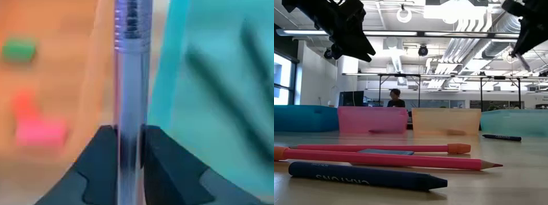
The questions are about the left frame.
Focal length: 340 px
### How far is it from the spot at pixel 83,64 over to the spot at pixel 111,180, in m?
0.316

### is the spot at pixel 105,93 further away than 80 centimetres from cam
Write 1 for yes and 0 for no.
0

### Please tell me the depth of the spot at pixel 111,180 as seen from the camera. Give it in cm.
7.2

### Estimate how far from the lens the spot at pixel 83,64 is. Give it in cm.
37.7

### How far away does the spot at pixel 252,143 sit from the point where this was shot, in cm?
31.2

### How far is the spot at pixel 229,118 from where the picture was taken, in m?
0.324

